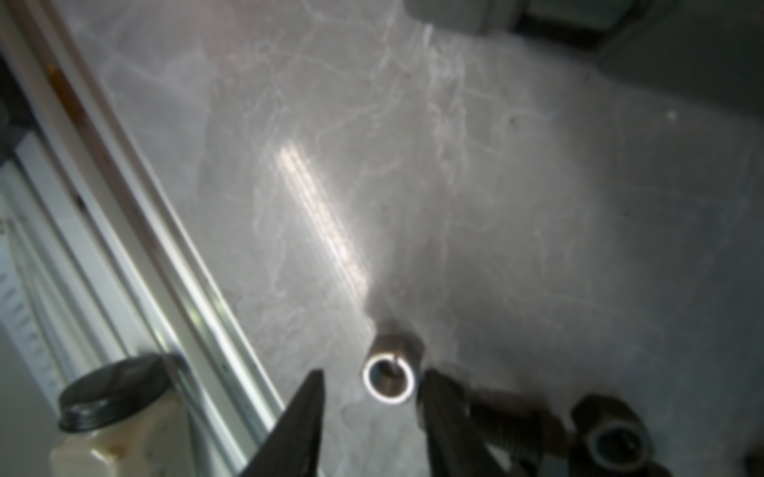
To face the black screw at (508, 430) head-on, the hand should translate 0.054 m right and 0.026 m down.
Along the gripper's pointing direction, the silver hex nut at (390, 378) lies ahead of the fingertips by 0.018 m.
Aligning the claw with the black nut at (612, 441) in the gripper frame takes 0.091 m right and 0.024 m down.
